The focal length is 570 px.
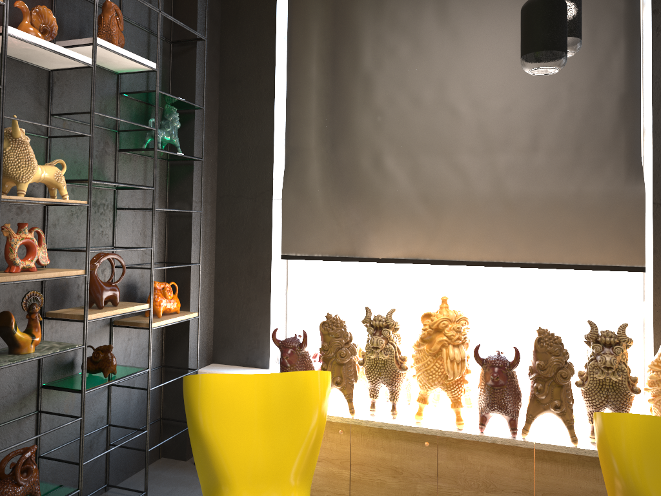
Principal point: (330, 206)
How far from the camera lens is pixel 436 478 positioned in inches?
112

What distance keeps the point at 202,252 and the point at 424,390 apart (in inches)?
69.7

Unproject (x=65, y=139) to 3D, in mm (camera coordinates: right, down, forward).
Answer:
(-1370, -345, 2952)

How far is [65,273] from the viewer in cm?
261

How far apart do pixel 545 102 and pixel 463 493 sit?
85.3 inches

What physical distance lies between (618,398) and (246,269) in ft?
7.69

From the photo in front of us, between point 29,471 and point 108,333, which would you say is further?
point 108,333

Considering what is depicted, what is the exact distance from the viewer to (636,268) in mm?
3136

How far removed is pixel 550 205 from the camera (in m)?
3.29

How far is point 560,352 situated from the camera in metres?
2.65

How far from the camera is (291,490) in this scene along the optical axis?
2337 millimetres

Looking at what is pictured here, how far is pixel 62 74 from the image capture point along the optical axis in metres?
2.93

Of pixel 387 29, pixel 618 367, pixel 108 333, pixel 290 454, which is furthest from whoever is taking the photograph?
pixel 387 29

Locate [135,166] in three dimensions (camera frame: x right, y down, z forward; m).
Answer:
(-1.19, -0.24, 3.47)

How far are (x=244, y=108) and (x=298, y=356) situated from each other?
71.1 inches

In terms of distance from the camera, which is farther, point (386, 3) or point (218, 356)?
point (218, 356)

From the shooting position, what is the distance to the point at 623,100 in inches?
126

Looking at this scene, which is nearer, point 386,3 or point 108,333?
point 108,333

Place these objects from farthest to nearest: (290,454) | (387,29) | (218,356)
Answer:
(218,356)
(387,29)
(290,454)

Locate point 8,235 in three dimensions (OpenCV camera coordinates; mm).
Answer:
(-1392, 125, 2470)

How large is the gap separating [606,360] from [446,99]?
1740 millimetres

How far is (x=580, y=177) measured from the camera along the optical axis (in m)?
3.25

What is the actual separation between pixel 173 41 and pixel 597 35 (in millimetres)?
2626
